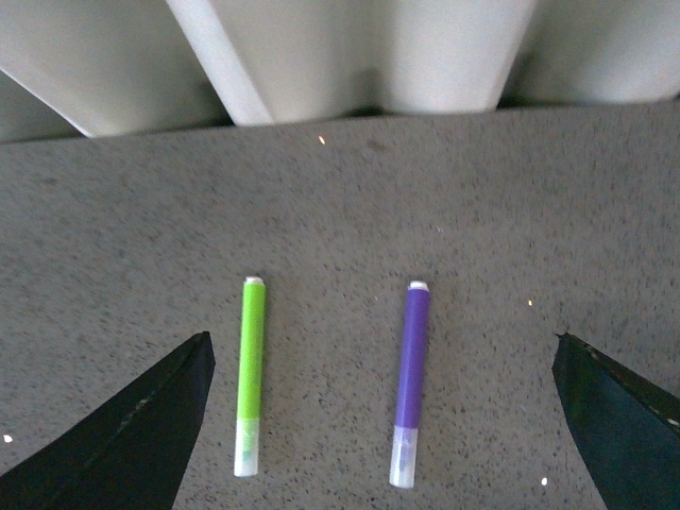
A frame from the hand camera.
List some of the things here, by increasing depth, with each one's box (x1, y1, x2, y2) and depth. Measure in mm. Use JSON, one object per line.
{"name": "green marker", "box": [234, 277, 266, 477], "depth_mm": 273}
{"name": "purple marker", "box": [390, 282, 429, 489], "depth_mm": 285}

